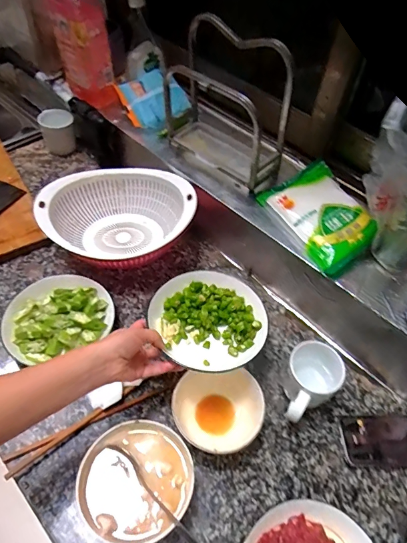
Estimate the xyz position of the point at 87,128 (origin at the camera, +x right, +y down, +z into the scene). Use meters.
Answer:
(-0.283, -0.349, 0.957)

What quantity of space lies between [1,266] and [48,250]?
0.09 meters

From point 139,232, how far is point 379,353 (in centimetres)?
49.4

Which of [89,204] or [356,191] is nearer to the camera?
[356,191]

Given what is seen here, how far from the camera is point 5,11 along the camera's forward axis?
1.05 meters

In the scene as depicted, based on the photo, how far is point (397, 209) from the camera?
536 millimetres

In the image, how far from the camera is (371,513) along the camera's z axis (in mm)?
519

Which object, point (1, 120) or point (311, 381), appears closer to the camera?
point (311, 381)

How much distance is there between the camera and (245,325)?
1.886 feet

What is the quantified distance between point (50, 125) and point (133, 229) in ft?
1.13

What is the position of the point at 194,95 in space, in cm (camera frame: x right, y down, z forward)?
(-1.7, -34.1, 75.9)

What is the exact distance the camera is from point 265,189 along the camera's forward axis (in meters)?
0.71

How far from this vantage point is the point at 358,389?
625 millimetres

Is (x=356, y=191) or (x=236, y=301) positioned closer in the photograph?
(x=236, y=301)

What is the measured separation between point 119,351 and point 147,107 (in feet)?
1.75

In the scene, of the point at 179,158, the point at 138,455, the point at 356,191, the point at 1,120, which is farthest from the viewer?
the point at 1,120

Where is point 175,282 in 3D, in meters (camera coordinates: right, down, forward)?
(-0.044, 0.017, 0.614)

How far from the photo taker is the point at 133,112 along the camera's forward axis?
2.626 feet

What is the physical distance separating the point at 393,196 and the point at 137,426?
0.46 m

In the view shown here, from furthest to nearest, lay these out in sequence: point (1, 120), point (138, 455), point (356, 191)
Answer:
point (1, 120)
point (356, 191)
point (138, 455)

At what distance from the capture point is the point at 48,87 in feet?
2.88

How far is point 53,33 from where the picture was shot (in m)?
0.78

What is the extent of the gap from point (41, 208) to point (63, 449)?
394 mm
